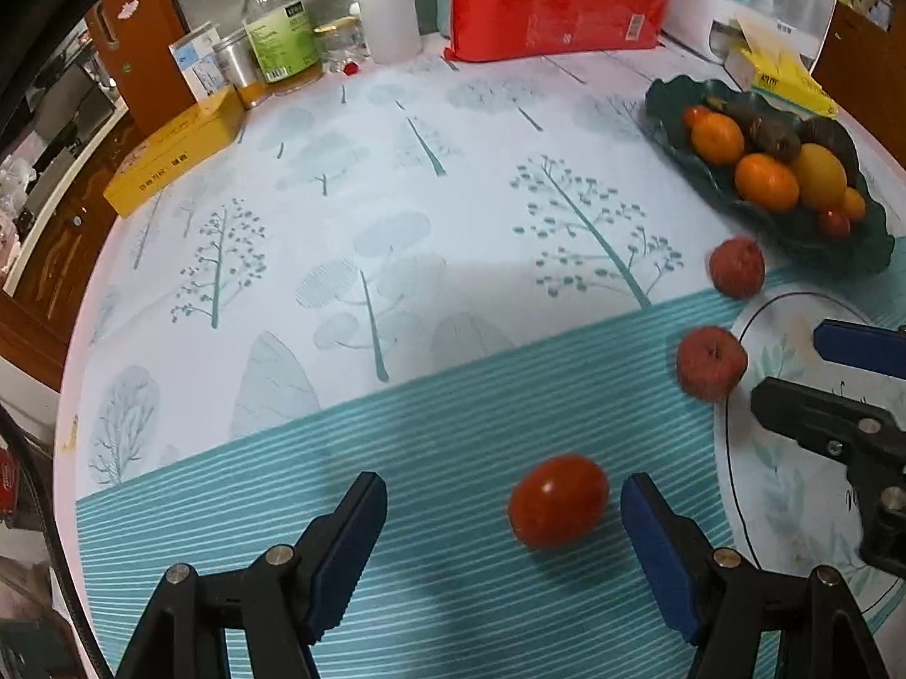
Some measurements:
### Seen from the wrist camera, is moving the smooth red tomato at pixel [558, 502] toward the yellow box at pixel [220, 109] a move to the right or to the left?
left

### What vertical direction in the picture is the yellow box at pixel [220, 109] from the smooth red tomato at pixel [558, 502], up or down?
up

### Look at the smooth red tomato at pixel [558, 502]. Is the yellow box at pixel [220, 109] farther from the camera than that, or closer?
farther

